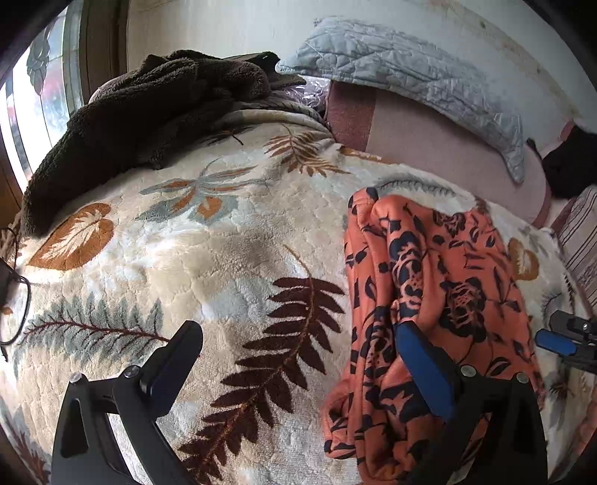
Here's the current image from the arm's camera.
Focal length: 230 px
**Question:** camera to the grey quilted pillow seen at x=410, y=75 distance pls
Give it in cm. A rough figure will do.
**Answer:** 28 cm

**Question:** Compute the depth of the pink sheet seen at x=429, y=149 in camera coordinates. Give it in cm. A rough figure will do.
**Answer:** 42 cm

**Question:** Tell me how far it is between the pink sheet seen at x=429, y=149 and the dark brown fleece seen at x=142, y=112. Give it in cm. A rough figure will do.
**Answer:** 57 cm

